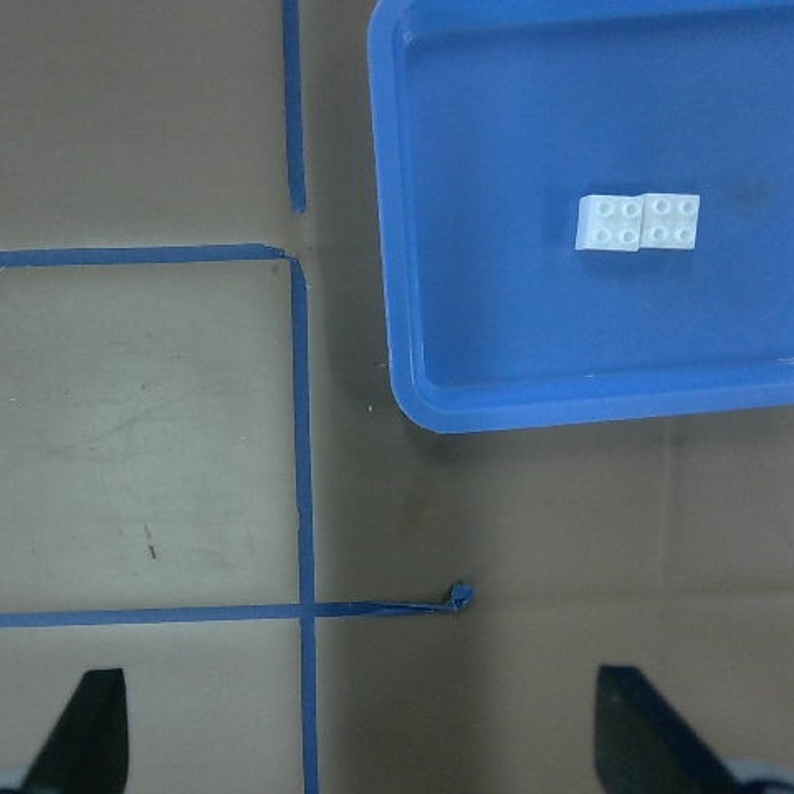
I need to move sideways to line up with the blocks located at (637, 222), and the move is 18.5 cm right.
To face the blocks located at (637, 222) head-on, the arm should shift in its camera frame up.
Your fingertips get to the tray located at (516, 333) if you move the hand 12.0 cm right, 6.2 cm up and 34.0 cm forward.
The forward offset of the blocks located at (637, 222) from the gripper's fingertips along the tool axis is 31.9 cm.
